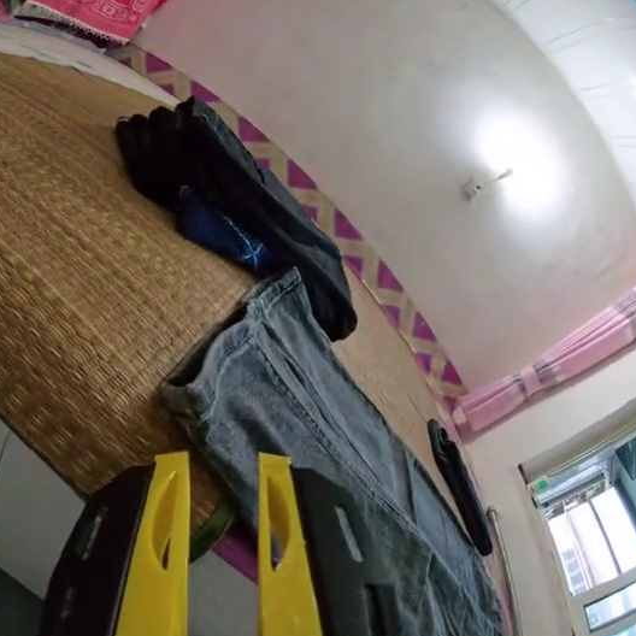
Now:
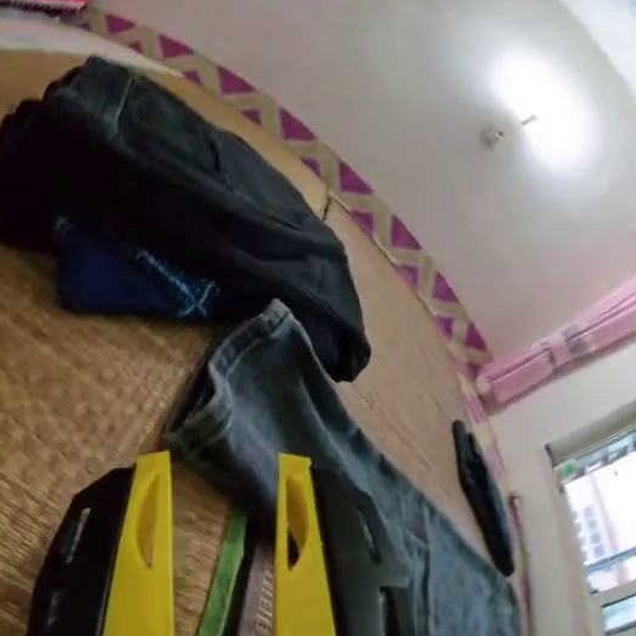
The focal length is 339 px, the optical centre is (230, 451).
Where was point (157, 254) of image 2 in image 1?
[233, 220]
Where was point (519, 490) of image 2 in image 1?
[495, 506]
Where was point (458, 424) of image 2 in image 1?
[433, 422]
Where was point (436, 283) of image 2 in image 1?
[416, 323]
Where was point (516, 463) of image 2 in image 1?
[490, 483]
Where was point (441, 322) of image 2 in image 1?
[420, 357]
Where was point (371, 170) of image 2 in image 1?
[362, 219]
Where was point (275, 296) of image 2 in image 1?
[296, 261]
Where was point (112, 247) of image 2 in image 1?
[210, 210]
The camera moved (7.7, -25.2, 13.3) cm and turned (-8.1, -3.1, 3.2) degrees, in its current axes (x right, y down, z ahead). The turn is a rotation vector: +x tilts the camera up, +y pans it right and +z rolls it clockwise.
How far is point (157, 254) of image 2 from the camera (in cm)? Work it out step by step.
In image 1: (233, 220)
Lens distortion: too large to triangulate
Depth ≈ 28.9 cm
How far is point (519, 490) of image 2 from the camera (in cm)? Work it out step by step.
In image 1: (495, 506)
Lens distortion: too large to triangulate
Depth ≈ 179.9 cm
